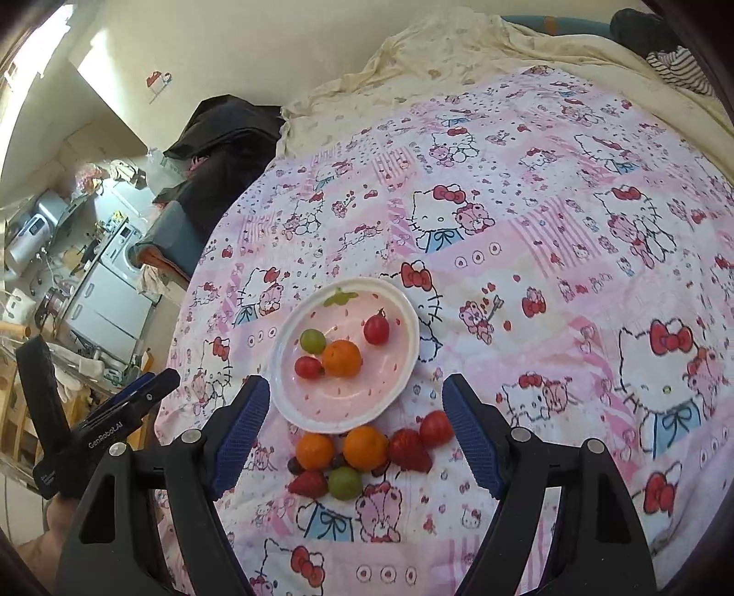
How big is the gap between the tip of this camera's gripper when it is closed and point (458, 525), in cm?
15.9

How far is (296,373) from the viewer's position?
0.352 metres

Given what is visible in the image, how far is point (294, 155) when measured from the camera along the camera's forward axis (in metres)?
0.844

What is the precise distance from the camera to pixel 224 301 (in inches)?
18.74

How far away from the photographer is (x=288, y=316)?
1.256ft

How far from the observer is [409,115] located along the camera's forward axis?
64.1 centimetres

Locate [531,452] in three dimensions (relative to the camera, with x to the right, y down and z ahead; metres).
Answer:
(0.050, 0.042, 0.061)

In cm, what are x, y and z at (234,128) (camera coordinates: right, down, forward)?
(-51.7, -75.5, 95.8)

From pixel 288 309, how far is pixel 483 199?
316mm

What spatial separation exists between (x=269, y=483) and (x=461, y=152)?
1.887 feet

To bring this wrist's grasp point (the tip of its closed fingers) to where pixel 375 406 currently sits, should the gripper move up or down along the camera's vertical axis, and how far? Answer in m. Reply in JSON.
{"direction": "down", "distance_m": 0.064}

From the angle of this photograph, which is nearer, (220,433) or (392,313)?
(220,433)

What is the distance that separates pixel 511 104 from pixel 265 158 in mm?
959

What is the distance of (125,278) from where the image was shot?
2.040m

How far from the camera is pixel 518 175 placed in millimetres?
327

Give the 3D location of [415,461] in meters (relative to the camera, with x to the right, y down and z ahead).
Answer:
(0.051, 0.134, 0.212)

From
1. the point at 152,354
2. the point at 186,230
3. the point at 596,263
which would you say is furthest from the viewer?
the point at 152,354

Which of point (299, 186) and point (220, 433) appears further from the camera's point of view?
point (299, 186)

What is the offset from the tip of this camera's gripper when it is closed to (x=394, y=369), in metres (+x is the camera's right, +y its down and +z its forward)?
(0.040, 0.032, 0.164)

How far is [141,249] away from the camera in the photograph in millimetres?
498

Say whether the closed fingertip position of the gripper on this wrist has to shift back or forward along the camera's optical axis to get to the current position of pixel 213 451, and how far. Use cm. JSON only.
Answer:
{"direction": "back", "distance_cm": 6.2}

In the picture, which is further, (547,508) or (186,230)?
(186,230)

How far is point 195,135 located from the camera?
95.4cm

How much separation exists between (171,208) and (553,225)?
79.2 cm

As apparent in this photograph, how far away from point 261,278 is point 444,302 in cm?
33.4

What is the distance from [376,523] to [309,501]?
0.072 m

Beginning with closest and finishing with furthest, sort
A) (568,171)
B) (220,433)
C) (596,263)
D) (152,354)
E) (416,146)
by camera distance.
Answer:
1. (220,433)
2. (596,263)
3. (568,171)
4. (416,146)
5. (152,354)
